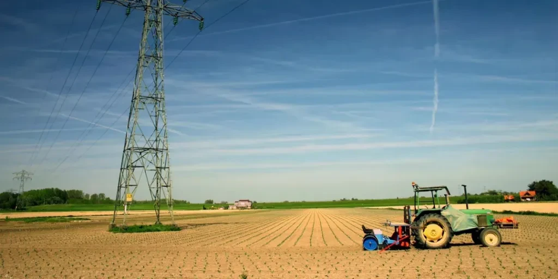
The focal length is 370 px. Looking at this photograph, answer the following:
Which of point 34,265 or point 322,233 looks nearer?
point 34,265

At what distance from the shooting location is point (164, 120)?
3212 centimetres

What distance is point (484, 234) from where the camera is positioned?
52.1 feet

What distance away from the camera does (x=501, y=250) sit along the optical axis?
15.0 m

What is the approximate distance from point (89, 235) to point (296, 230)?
56.2 feet

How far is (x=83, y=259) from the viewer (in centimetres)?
1619

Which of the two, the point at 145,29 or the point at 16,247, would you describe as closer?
the point at 16,247

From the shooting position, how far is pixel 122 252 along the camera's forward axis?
18500 millimetres

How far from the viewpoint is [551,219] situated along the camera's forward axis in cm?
3653

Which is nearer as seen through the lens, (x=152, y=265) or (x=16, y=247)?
(x=152, y=265)

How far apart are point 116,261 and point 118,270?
2346 mm

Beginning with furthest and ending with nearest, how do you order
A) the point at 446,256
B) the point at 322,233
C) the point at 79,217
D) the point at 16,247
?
the point at 79,217 > the point at 322,233 > the point at 16,247 > the point at 446,256

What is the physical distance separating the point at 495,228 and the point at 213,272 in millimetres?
12372

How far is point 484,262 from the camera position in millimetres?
12656

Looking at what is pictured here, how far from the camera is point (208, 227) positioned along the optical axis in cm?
3909

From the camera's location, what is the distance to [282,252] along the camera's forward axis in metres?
17.3

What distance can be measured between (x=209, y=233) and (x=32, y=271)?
18084 mm

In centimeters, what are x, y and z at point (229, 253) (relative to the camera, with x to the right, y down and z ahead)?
(-234, 542, 1739)

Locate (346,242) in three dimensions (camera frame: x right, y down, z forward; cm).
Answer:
(388, 591, 2108)

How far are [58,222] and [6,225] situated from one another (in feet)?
26.9

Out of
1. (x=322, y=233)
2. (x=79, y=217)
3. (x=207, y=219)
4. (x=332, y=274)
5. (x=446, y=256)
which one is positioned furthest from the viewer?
(x=79, y=217)

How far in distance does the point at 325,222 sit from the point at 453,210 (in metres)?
28.1

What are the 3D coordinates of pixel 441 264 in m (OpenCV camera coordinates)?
(5.55, 4.25, 12.50)
